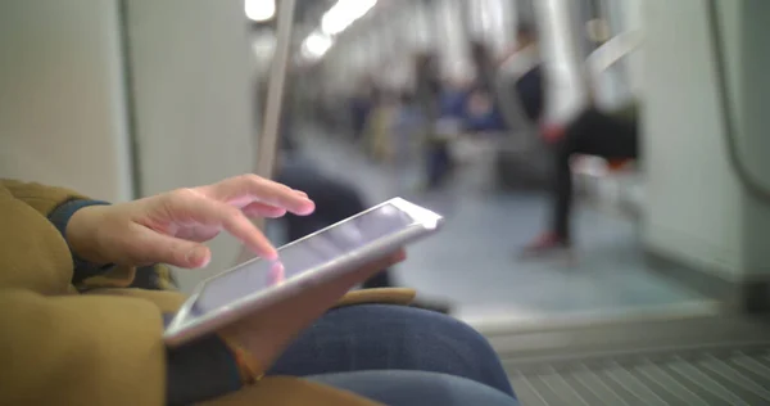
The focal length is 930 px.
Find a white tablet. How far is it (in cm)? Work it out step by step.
Pixel: (299, 267)
Endpoints: (166, 329), (430, 211)
Size in the image = √((430 − 166)² + (329 − 211)²) = 289 px
Real size ≈ 18.3 cm
Distance from the camera = focal length × real size / size in the image = 930 × 18.3 / 289 = 58.9 cm
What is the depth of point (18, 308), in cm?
53.6
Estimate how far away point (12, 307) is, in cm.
53.5
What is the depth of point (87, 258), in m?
0.72
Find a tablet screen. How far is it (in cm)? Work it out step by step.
Pixel: (302, 256)
Endpoints: (191, 310), (404, 212)
Size in the image = √((404 − 191)² + (310 − 212)²) = 234 px
Real size ≈ 15.6 cm
Distance from the camera = focal length × real size / size in the image = 930 × 15.6 / 234 = 62.0 cm
